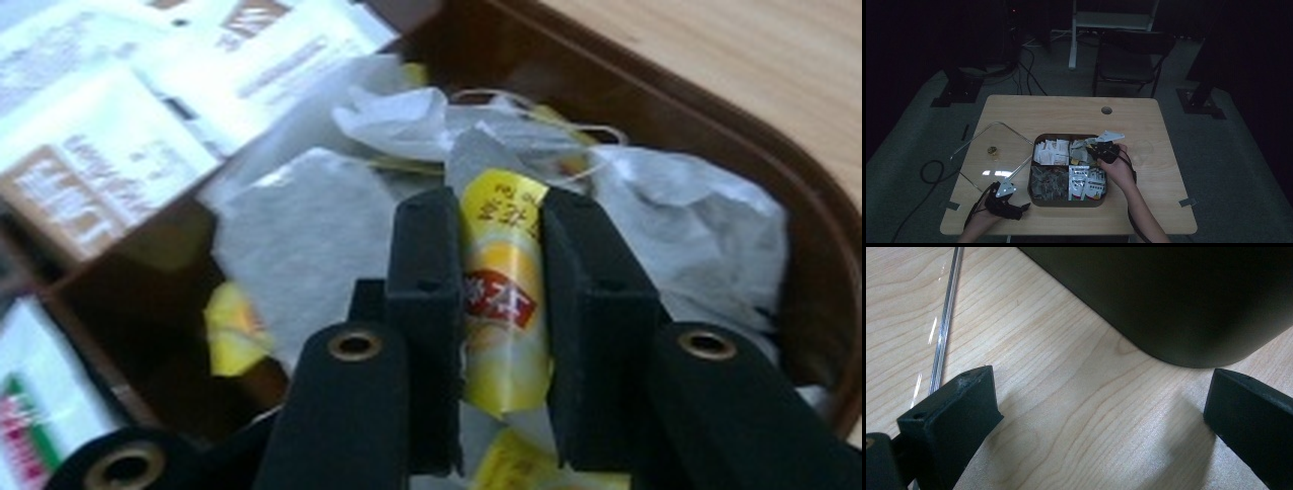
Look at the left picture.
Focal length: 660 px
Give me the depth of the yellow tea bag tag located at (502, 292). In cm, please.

9.3 centimeters.

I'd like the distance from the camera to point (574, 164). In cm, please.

15.3 centimeters.

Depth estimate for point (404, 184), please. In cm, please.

14.6 centimeters.

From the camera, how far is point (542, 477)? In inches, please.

4.4 inches.

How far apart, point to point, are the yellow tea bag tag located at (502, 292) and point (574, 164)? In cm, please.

7.0 centimeters.

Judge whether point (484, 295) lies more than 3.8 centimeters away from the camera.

Yes.

